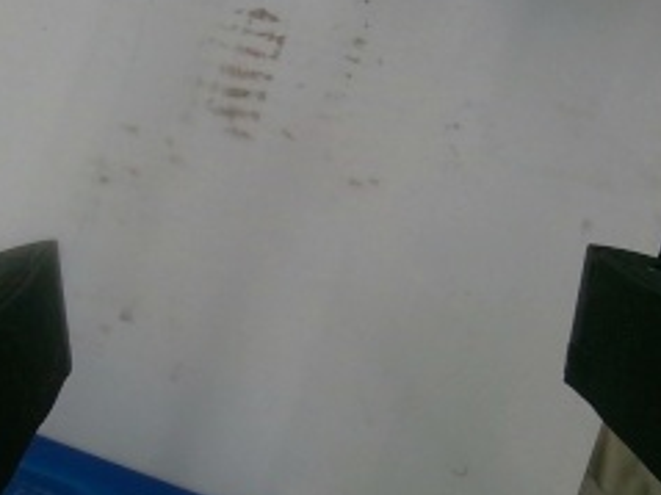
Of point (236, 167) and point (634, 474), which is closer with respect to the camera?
point (236, 167)

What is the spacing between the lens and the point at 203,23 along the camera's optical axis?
0.319 m

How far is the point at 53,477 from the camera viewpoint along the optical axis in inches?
11.19

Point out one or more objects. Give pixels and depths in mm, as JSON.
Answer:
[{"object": "mat", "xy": [253, 241], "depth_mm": 321}]

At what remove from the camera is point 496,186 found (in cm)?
32.8

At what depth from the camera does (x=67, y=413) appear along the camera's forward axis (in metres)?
0.317

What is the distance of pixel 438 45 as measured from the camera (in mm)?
326

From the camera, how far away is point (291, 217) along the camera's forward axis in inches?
12.68

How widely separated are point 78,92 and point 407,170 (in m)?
0.185

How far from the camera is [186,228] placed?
0.319 meters

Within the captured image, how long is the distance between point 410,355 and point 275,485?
0.329ft

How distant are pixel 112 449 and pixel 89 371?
44 mm

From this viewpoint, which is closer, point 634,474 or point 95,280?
point 95,280

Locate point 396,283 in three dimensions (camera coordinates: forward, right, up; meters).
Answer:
(0.325, 0.034, -0.019)

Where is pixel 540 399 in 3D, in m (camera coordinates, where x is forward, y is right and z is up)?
(0.330, 0.108, -0.079)

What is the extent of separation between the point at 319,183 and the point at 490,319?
0.115 metres

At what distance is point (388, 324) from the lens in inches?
12.80
